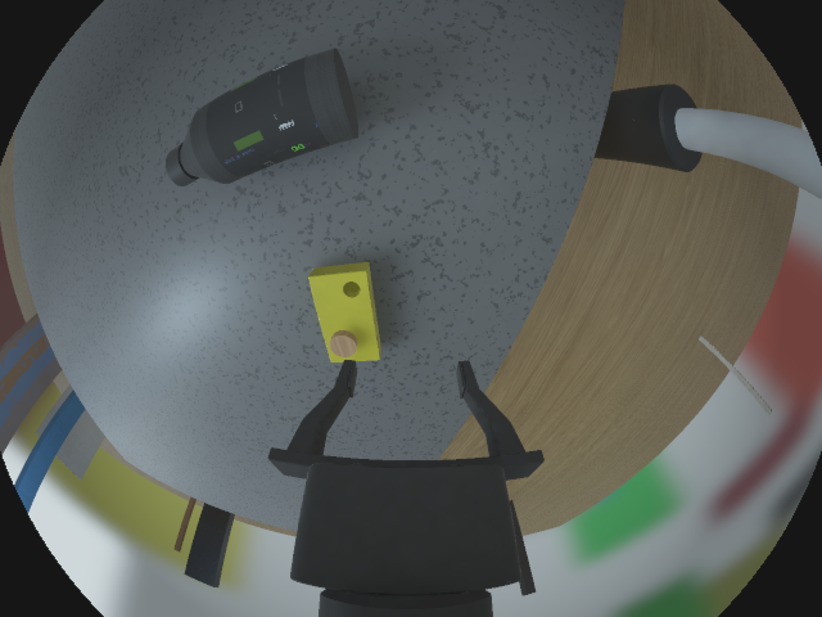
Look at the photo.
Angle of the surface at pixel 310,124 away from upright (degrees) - 51°
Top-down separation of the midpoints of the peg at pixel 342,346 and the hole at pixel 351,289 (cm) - 4.6 cm
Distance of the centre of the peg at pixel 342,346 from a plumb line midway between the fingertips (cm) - 5.5 cm
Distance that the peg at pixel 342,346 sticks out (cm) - 0.7 cm
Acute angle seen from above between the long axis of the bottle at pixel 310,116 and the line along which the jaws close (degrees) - 11°
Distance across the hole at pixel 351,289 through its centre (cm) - 1.3 cm
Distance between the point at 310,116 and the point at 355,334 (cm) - 15.5 cm
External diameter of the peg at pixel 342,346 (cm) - 2.1 cm
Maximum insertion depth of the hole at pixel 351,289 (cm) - 0.9 cm
